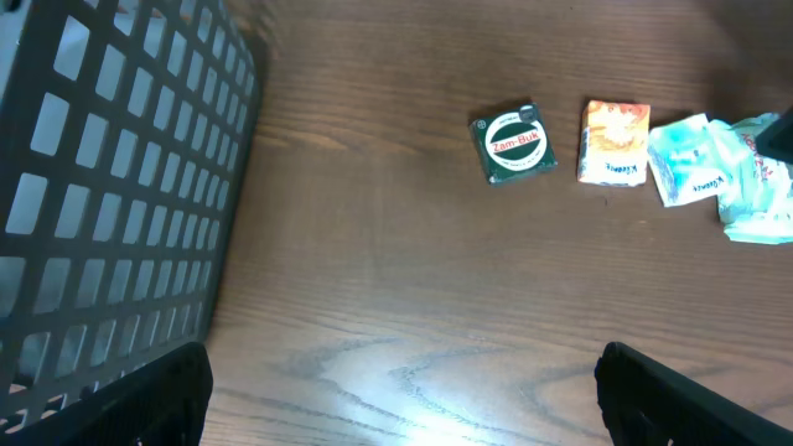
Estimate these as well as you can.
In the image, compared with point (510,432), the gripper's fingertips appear higher.
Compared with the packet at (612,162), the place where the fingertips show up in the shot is lower.
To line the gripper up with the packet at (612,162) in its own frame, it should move 7.6 inches to the right and 1.5 inches down.
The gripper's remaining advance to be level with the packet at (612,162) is 11.0 inches.
